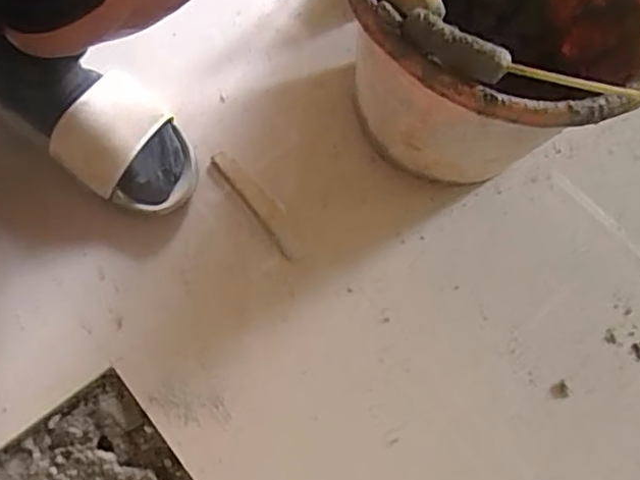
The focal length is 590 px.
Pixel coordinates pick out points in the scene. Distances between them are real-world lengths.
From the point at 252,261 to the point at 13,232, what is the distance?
22.5 centimetres

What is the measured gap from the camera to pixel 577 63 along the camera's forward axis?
0.570 m

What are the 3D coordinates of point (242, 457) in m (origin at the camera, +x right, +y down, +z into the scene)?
(-0.065, 0.177, 0.483)

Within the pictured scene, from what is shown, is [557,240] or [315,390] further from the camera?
[557,240]

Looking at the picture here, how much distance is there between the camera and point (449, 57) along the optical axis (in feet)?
1.361

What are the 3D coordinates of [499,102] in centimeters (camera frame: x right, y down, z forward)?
(12.5, -9.7, 42.2)

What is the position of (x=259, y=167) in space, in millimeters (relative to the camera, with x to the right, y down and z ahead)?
(-62, -73, 591)

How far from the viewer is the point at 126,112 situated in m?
0.556

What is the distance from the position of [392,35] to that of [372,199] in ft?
0.633

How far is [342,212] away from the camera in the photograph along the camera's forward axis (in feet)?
1.908

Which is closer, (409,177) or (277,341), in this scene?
(277,341)

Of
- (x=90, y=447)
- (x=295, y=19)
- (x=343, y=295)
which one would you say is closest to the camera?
(x=90, y=447)

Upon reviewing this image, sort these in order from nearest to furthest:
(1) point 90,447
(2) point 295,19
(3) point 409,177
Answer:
(1) point 90,447
(3) point 409,177
(2) point 295,19

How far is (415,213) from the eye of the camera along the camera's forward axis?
23.08 inches

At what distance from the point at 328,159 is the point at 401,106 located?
0.383ft

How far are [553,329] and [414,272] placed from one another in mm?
136

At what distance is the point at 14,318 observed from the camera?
0.505 m

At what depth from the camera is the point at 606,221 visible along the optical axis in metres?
0.599

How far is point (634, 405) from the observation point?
53.9 cm

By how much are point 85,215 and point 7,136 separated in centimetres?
12.0

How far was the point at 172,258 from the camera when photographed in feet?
1.780

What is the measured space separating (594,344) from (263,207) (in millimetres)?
331

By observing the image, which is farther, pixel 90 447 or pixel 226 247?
pixel 226 247
